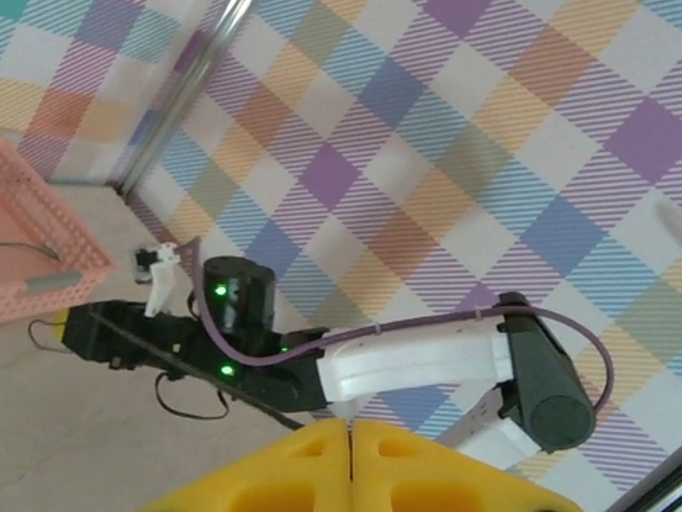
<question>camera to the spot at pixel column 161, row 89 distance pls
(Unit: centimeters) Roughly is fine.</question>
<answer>105 cm</answer>
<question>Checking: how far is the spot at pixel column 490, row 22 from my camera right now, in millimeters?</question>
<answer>844 mm</answer>
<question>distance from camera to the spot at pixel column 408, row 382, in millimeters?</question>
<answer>521 mm</answer>
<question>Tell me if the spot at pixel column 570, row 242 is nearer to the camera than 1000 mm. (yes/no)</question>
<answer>yes</answer>
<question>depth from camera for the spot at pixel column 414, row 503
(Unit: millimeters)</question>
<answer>72 mm</answer>
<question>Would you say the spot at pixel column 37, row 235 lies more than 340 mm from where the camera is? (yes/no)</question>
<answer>yes</answer>
